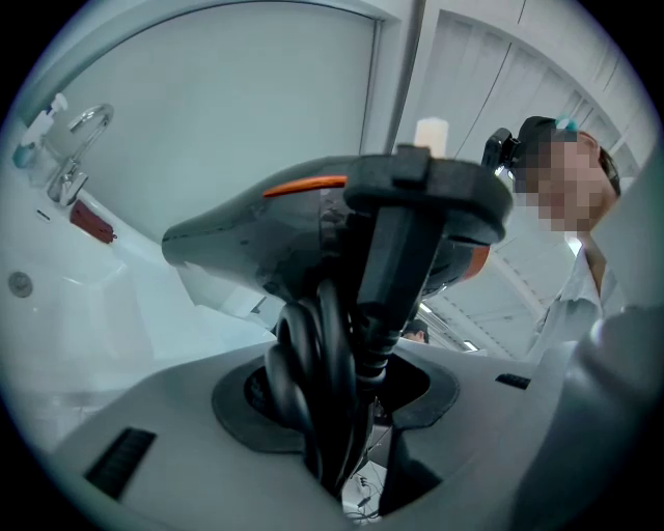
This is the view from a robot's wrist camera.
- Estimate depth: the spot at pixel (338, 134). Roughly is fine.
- Approx. 111cm.
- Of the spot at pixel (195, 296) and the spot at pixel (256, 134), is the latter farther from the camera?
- No.
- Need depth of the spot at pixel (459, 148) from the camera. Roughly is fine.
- Approx. 112cm.
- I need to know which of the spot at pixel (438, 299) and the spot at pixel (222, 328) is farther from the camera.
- The spot at pixel (438, 299).
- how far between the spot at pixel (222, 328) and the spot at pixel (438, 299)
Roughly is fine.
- Approx. 377cm.
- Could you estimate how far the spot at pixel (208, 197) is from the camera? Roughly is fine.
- Approx. 65cm.
